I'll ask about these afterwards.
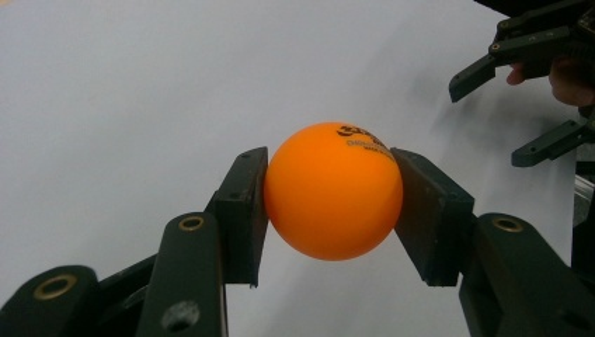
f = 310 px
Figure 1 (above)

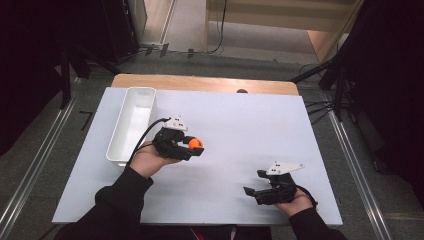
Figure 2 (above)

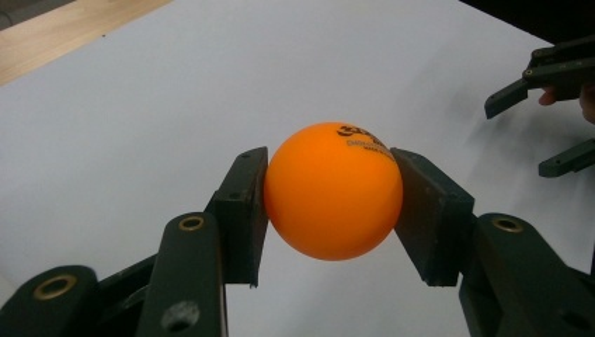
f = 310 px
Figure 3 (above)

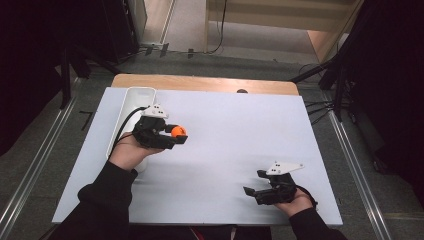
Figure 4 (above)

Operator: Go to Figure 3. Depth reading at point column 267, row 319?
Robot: 20.4 cm
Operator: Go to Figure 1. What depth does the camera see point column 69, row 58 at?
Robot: 24.4 cm
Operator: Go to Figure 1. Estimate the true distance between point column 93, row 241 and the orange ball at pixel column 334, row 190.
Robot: 16.9 cm
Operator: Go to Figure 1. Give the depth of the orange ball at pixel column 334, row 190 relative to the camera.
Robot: 7.8 cm
